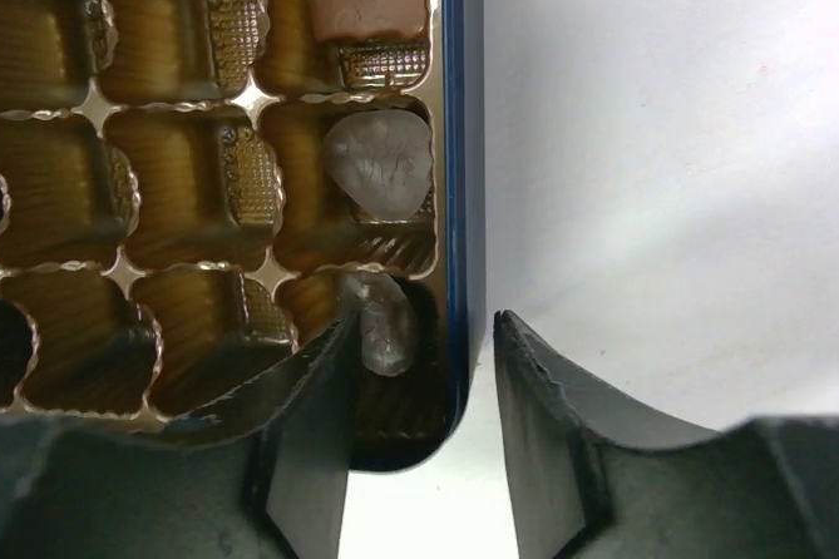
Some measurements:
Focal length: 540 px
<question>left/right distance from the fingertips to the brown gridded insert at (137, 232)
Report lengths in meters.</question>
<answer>Lining my fingers up with the brown gridded insert at (137, 232) takes a sideways move of 0.080 meters left.</answer>
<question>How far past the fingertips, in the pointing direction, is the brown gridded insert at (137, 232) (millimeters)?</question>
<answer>Only counting the approach direction, the brown gridded insert at (137, 232) is forward of the fingertip plane by 18 millimeters.</answer>
